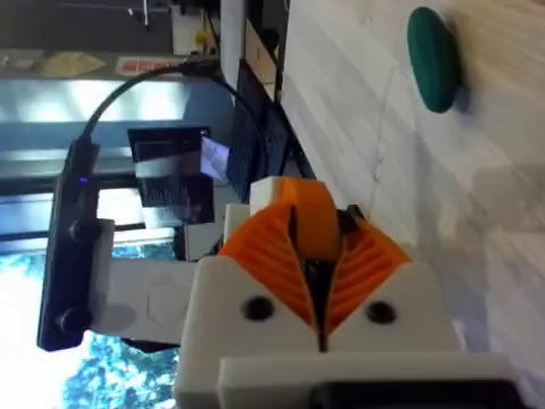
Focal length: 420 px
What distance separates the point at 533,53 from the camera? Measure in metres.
around 0.240 m
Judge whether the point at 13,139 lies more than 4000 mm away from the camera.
no
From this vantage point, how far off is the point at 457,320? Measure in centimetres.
around 33.7 cm
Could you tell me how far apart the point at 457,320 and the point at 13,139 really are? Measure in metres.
around 3.049 m
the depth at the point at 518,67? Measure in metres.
around 0.253 m
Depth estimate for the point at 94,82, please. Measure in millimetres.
around 2644 mm
